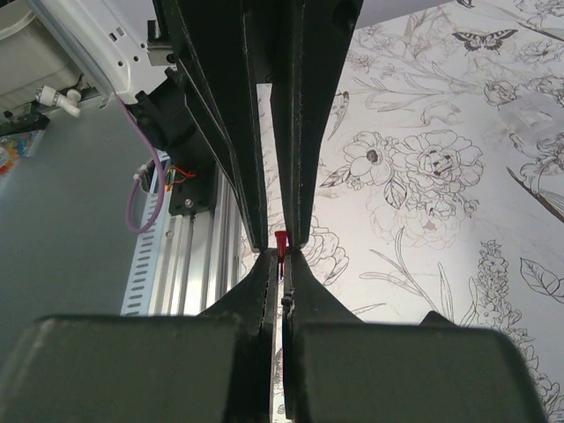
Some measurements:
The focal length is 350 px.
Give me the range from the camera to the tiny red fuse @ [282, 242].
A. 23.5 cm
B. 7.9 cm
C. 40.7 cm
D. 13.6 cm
D. 13.6 cm
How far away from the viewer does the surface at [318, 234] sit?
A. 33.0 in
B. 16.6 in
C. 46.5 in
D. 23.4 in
B. 16.6 in
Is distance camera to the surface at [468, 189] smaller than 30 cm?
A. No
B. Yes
A. No
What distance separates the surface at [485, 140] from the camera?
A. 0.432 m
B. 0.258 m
A. 0.432 m
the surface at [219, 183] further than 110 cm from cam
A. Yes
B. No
B. No
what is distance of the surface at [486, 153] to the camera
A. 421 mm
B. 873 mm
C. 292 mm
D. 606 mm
A. 421 mm
